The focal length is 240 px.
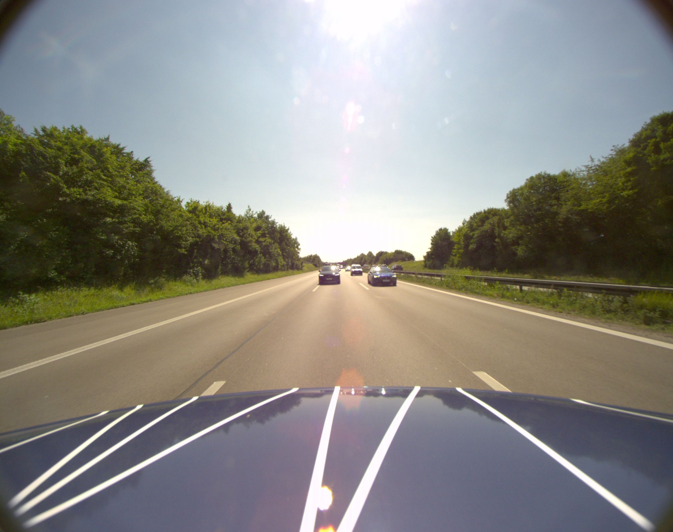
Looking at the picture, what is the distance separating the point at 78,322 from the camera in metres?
8.38

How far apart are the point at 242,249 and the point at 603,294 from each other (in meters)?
35.7

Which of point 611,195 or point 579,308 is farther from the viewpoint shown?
point 611,195

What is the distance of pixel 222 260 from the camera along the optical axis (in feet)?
98.5

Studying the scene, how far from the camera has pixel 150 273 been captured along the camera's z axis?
1829 centimetres

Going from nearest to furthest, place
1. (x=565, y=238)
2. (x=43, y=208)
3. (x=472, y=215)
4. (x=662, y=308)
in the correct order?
(x=662, y=308) → (x=43, y=208) → (x=565, y=238) → (x=472, y=215)

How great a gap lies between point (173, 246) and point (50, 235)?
10.7m

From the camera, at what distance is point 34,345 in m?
5.74

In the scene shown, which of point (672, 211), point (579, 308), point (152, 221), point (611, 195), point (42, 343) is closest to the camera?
point (42, 343)

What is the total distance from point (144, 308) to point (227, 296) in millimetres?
4465

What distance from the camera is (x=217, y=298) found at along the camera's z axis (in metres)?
13.9

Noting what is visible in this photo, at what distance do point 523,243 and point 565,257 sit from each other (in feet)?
28.1

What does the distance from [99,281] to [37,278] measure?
350 centimetres

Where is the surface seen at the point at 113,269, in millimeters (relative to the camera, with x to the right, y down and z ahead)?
(-14098, 69, 14841)

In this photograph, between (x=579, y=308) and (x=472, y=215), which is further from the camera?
(x=472, y=215)

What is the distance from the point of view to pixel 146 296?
49.0 feet

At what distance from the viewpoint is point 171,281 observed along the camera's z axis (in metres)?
19.4

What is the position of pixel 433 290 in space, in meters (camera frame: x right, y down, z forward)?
(5.76, 1.33, 14.28)

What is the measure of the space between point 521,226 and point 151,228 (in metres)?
46.0

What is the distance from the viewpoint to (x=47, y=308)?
10025 mm

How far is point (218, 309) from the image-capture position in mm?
10018

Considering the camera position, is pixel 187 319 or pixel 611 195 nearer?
pixel 187 319

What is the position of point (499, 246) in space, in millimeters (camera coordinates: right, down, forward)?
(28476, -3848, 41594)
